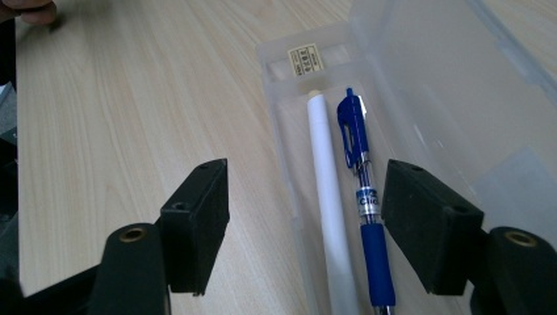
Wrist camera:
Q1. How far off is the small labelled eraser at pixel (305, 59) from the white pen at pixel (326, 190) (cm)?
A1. 10.3 centimetres

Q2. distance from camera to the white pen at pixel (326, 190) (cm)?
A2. 16.2 centimetres

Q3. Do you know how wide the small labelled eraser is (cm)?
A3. 2.0 centimetres

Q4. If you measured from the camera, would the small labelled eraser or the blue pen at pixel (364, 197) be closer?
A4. the blue pen

